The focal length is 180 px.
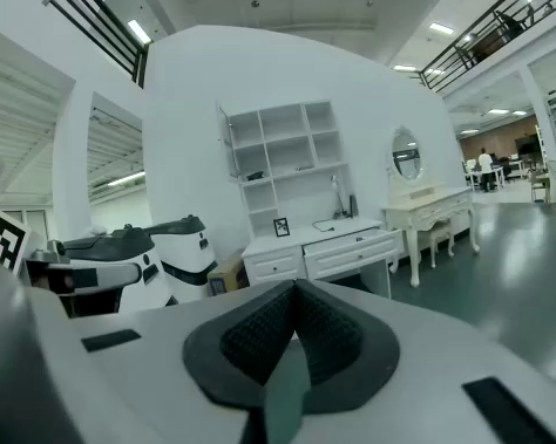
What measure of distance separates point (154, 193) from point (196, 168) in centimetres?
58.0

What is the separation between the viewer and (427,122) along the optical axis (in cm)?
154.9

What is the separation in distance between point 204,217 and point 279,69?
1.80m

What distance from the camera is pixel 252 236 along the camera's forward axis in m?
1.58

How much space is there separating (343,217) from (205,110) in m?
1.80

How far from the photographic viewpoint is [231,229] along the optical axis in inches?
68.73

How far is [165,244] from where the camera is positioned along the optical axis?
119.7 centimetres

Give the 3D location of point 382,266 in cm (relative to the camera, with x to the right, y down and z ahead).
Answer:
(80.4, 37.0, 124.5)

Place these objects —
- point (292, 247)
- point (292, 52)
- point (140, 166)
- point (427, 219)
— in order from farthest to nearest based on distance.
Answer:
point (140, 166), point (292, 52), point (427, 219), point (292, 247)

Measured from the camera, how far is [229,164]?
1240 millimetres

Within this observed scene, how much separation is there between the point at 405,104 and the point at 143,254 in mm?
2805

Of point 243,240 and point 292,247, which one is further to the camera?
point 243,240

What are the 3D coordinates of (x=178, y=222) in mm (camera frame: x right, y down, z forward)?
(-770, 16, 1311)

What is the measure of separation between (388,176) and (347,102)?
37.00 inches

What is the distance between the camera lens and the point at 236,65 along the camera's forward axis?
1.54 m

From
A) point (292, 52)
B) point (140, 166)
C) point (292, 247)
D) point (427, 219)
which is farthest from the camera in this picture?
point (140, 166)

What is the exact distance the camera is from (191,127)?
64.47 inches

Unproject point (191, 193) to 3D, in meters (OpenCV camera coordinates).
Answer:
(-0.883, -0.267, 1.720)

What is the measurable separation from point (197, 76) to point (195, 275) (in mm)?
2096

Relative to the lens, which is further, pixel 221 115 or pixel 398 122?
pixel 398 122

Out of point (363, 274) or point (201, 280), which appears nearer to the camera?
point (201, 280)

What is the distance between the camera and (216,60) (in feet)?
5.03

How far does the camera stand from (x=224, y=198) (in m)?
1.72
